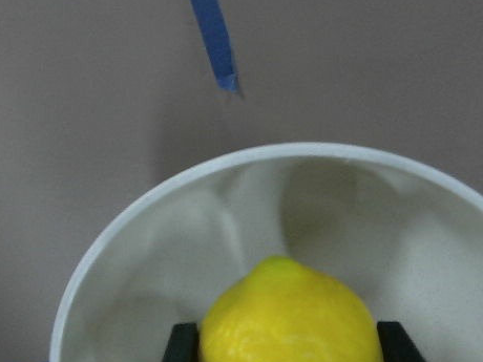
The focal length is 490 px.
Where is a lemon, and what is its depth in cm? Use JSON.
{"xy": [291, 355], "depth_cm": 12.4}
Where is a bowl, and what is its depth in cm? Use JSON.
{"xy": [435, 260], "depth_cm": 19.5}
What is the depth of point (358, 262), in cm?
20.5
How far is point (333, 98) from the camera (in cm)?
18.9
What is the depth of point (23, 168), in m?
0.204
